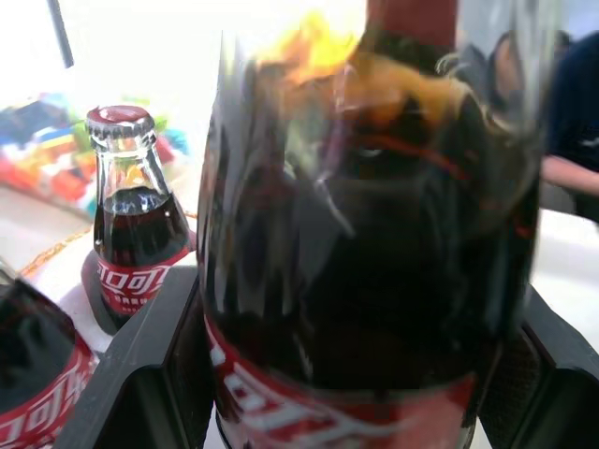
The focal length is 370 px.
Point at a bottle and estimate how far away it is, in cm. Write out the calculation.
Position in the image: (140, 224)
Opposite edges: (96, 219), (180, 208)
Size in pixels = √((180 - 96)² + (219 - 208)²) = 85 px
Actual size ≈ 4.4 cm
Depth = focal length × actual size / size in pixels = 370 × 4.4 / 85 = 19.2 cm
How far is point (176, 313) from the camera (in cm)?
6.4
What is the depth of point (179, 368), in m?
0.060
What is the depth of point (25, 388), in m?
0.137
